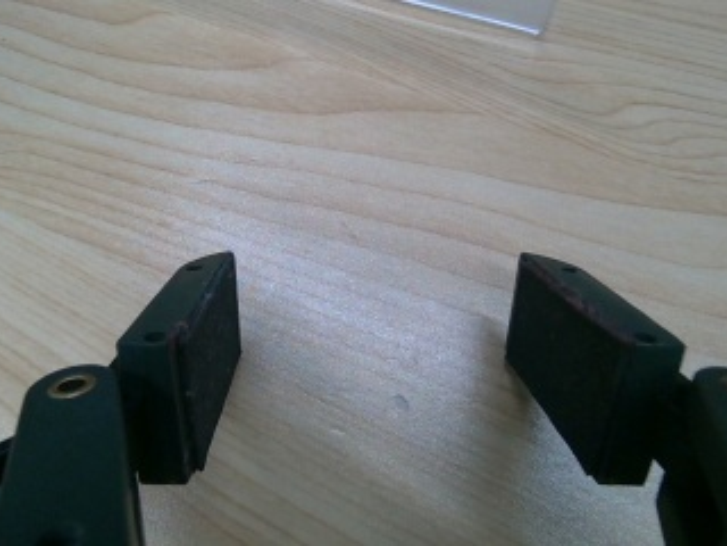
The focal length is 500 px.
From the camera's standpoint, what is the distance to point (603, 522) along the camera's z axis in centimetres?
9.8

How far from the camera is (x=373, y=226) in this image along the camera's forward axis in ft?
0.422

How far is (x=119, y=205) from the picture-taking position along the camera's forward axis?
127 mm

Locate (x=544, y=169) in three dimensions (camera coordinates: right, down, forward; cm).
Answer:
(5.0, -2.9, 14.1)

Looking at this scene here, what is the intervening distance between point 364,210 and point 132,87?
84 mm

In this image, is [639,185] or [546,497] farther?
[639,185]

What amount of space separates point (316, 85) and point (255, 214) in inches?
2.01

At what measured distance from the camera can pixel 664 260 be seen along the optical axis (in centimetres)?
12.9

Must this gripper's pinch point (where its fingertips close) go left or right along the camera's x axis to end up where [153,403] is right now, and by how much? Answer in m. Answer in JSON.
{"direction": "left", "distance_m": 0.031}

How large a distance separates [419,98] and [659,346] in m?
0.108

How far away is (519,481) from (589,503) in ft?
0.046

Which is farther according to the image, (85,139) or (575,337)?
(85,139)

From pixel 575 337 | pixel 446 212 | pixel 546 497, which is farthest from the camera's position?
pixel 446 212

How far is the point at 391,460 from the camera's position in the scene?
101mm

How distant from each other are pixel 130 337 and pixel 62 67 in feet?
0.429

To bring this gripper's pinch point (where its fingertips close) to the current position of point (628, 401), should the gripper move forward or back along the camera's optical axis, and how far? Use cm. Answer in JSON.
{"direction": "back", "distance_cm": 4.4}

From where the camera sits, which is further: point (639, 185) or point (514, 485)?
point (639, 185)

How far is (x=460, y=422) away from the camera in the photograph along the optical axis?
0.106 m

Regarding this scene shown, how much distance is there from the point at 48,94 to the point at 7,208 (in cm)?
4.3

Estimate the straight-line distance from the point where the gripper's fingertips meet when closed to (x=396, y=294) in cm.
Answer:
0.9

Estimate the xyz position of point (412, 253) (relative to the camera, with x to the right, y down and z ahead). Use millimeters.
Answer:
(12, -5, 125)

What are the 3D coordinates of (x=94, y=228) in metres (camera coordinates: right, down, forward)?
(-0.069, -0.011, 0.123)

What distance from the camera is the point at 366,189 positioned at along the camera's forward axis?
0.134m

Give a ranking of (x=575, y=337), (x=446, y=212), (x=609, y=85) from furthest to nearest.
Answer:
(x=609, y=85) → (x=446, y=212) → (x=575, y=337)

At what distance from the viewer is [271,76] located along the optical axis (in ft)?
0.503

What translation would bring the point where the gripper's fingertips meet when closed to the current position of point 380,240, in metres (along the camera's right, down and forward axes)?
(0.002, -0.015, 0.014)

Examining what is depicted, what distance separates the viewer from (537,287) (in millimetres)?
89
